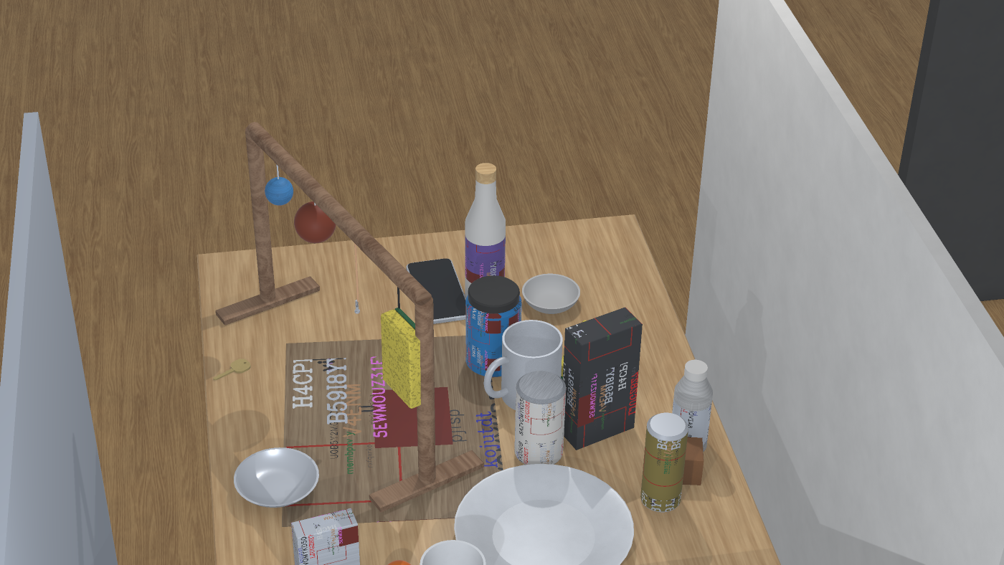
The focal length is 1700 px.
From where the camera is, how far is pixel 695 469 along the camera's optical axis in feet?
7.396

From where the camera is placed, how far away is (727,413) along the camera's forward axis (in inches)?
108.14

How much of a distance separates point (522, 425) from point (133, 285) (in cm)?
206.4

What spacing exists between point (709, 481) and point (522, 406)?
0.901 ft

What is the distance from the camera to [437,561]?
2075 millimetres

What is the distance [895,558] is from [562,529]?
420 millimetres

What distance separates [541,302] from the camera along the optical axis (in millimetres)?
2578

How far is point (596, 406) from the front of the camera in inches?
90.28

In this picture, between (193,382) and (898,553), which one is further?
(193,382)

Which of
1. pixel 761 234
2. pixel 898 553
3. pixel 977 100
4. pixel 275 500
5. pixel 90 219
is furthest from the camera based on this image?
pixel 90 219

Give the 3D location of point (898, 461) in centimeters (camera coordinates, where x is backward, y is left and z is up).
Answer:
(-202.7, -47.2, -21.3)

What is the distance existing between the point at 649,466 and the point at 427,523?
0.297 meters

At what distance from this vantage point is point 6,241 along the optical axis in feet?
13.897

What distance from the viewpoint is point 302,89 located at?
15.869ft

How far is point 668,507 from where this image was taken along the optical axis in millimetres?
2221

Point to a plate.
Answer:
(545,518)

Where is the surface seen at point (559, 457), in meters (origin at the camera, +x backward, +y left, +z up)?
(-2.297, -0.077, -0.237)

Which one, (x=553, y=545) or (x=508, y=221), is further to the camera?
(x=508, y=221)

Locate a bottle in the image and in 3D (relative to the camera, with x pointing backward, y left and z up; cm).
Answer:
[485, 229], at (-248.7, 2.5, 7.7)
